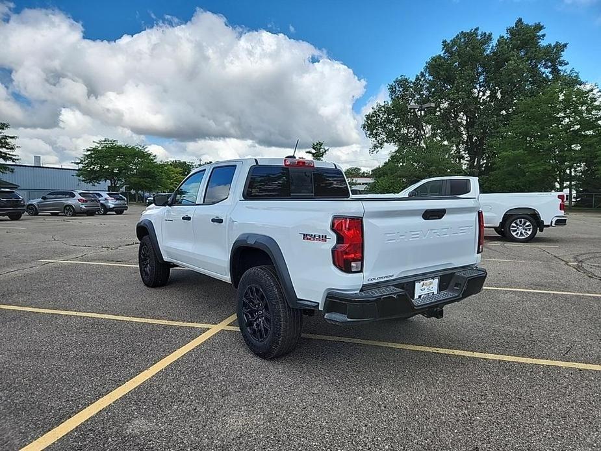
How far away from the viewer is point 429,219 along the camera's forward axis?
3295 mm

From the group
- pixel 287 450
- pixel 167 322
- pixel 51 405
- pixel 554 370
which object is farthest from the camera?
pixel 167 322

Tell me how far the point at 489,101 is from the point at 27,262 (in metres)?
39.6

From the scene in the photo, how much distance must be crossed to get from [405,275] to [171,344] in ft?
7.53

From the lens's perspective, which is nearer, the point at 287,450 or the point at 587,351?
the point at 287,450

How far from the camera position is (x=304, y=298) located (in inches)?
121

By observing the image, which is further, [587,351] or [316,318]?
[316,318]

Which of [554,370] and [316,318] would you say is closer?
[554,370]

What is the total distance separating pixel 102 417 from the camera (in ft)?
8.52

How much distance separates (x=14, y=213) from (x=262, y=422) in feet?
71.6

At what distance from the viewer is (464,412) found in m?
2.66

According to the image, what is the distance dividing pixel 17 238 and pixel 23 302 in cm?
862

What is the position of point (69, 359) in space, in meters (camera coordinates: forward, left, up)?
(3.48, 2.03, -1.17)

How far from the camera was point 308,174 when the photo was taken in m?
4.76

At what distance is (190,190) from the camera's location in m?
5.09

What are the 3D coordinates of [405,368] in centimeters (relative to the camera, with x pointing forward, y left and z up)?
(333, -88, -120)

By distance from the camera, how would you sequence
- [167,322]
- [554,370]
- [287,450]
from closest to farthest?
[287,450]
[554,370]
[167,322]

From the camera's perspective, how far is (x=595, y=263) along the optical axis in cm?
784

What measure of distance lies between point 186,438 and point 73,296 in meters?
4.02

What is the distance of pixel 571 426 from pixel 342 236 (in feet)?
6.15

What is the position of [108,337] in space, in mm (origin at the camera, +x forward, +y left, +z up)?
(3982, 1927, -1127)

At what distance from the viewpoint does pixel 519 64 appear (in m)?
34.5

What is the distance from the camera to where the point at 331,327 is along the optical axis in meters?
4.27
